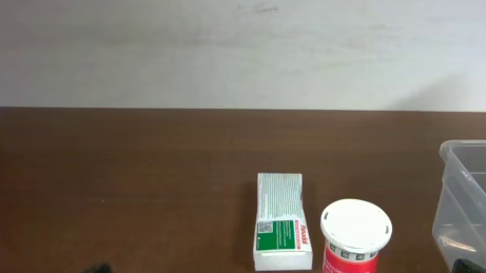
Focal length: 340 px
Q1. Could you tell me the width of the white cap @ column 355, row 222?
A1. 1.3 inches

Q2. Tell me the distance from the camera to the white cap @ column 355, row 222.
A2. 6.4 inches

